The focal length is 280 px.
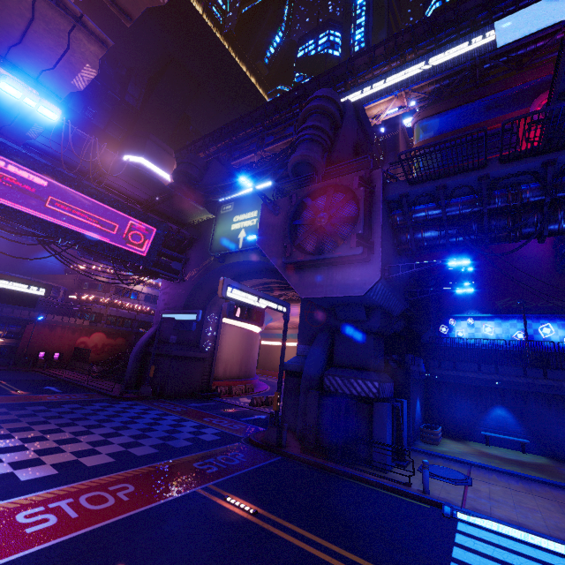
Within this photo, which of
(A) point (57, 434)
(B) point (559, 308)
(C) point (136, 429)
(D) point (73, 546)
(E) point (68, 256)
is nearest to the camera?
(D) point (73, 546)

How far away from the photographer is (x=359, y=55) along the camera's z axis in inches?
1588

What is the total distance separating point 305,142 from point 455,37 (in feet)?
107

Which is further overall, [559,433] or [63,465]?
[559,433]

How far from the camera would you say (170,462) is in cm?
1106

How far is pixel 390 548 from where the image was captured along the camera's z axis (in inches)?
281

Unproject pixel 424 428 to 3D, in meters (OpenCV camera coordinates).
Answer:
(8.77, 9.04, 17.48)

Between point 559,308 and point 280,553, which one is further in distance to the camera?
point 559,308

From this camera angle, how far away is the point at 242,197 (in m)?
25.9

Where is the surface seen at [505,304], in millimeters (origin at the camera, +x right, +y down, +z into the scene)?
(20590, 1998, 26094)

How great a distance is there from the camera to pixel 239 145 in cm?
5438

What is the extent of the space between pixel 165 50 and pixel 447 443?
89.5m

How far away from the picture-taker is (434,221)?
14.0 meters

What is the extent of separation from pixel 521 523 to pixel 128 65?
99.4 meters

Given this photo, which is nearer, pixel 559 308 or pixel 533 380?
pixel 533 380

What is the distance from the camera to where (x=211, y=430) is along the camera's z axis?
16.2m

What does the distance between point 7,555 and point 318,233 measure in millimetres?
13321

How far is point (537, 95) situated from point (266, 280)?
3454 cm

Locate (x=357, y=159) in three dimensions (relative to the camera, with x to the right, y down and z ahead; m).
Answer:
(3.90, -6.37, 14.61)

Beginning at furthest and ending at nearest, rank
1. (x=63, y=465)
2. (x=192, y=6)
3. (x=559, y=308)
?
(x=192, y=6) > (x=559, y=308) > (x=63, y=465)

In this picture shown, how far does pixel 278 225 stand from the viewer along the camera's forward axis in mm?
16266

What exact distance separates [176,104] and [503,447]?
294ft

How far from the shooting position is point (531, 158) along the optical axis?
10.6 m
